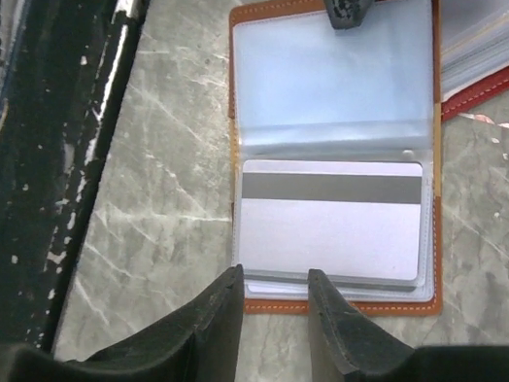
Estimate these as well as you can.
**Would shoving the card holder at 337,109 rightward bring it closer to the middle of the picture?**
No.

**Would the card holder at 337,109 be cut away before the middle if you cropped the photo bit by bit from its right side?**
Yes.

